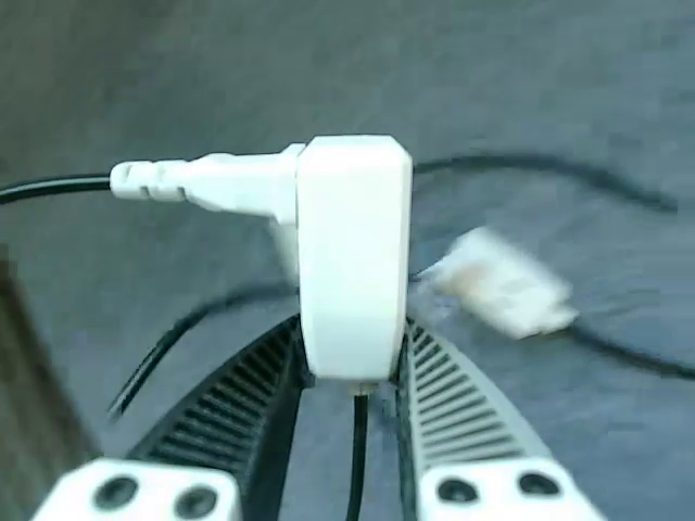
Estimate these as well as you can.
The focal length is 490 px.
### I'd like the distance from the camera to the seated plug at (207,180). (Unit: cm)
The camera is 11.3 cm from the seated plug at (207,180).

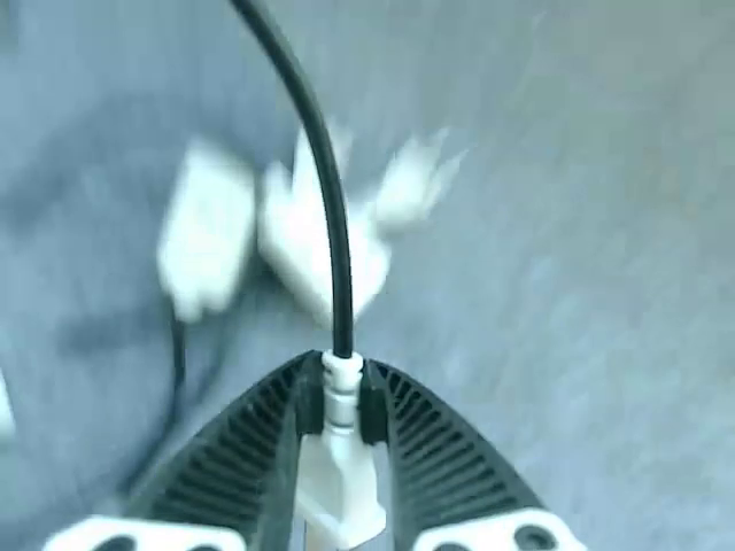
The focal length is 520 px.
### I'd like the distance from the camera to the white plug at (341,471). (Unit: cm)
The camera is 12.5 cm from the white plug at (341,471).

